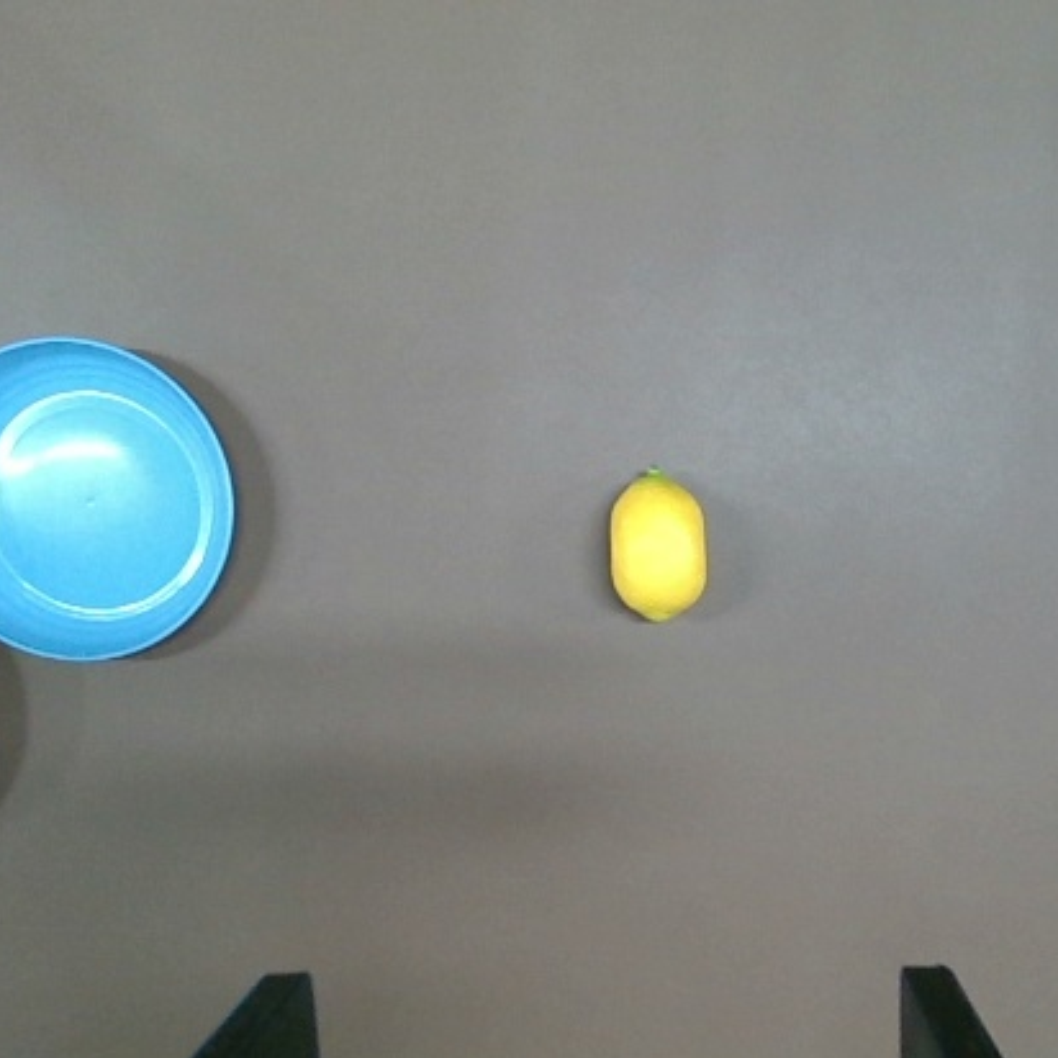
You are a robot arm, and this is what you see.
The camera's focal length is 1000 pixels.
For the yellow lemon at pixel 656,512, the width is 0.055 meters.
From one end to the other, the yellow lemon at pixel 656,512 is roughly 0.090 meters.
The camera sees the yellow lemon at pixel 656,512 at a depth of 0.583 meters.
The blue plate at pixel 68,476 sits 0.618 meters from the camera.
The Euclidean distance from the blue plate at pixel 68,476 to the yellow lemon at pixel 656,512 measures 0.372 meters.
